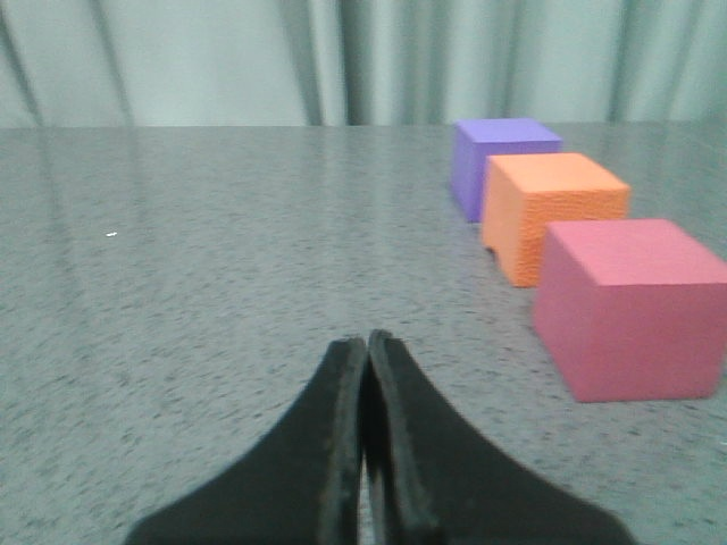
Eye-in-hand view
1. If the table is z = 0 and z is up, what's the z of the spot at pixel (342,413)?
0.106 metres
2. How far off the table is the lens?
0.168 metres
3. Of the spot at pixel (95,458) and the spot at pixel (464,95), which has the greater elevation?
The spot at pixel (464,95)
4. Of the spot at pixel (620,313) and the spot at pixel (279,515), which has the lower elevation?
The spot at pixel (620,313)
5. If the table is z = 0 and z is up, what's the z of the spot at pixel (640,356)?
0.024 metres
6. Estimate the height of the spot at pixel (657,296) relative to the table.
0.052 metres
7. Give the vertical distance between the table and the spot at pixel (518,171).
0.058 metres
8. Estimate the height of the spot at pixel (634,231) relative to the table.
0.058 metres
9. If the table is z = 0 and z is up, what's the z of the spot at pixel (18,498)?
0.000 metres
